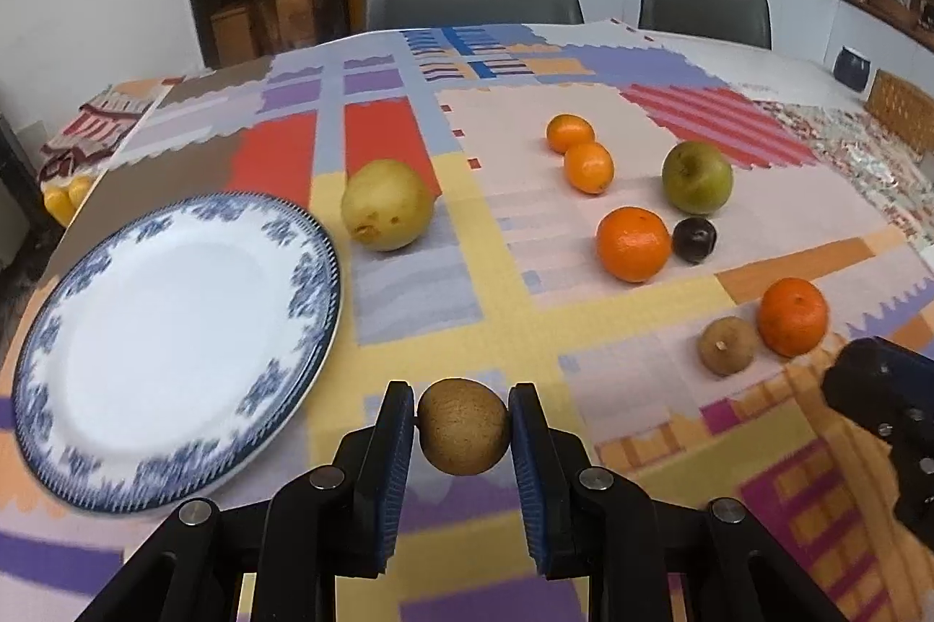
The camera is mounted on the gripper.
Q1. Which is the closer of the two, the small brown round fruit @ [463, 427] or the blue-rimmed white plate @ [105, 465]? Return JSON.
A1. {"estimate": "small brown round fruit"}

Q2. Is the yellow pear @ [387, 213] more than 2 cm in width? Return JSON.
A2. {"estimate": true}

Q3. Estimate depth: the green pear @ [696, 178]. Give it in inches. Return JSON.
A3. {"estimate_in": 9.3}

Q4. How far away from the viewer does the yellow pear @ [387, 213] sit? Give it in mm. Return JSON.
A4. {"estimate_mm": 211}

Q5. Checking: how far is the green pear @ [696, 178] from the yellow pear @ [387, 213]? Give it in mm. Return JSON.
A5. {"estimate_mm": 183}

